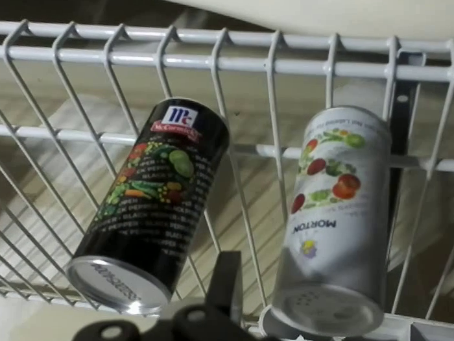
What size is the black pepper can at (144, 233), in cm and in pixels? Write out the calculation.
Physical span ≈ 9.7 cm
Edges: (106, 306), (211, 110)
Span in the image = √((211 − 106)² + (306 − 110)²) = 222 px
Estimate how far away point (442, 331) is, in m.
0.36
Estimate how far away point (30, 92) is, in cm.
24.0
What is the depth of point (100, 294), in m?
0.19
